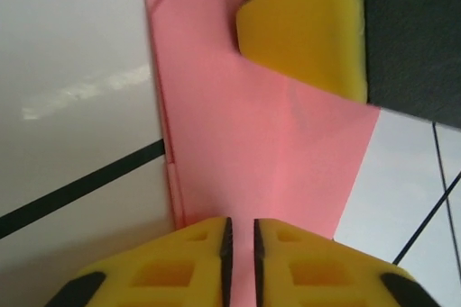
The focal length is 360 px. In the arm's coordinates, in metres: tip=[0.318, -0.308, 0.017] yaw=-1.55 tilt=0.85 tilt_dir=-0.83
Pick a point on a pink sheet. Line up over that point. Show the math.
Pink sheet: at (262, 145)
Spot straight below the gripper: (220, 226)
Gap right in the image ~ 0.015 m
Gap up in the image ~ 0.023 m
Image right, in the arm's axes = (cos(yaw), sin(yaw)) = (cos(-1.55), sin(-1.55)) = (0.021, -1.000)
Image up, in the arm's axes = (-sin(yaw), cos(yaw)) = (1.000, 0.021)
Move = gap right * image right + gap up * image up = 0.015 * (0.021, -1.000) + 0.023 * (1.000, 0.021) = (0.023, -0.015) m
Goal = tip + move = (0.318, -0.308) + (0.023, -0.015) = (0.341, -0.323) m
Length of the move = sqrt(0.023**2 + (-0.015)**2) = 0.027 m
Lined up to begin with (within 0.02 m)? 0.027 >= 0.02, so no
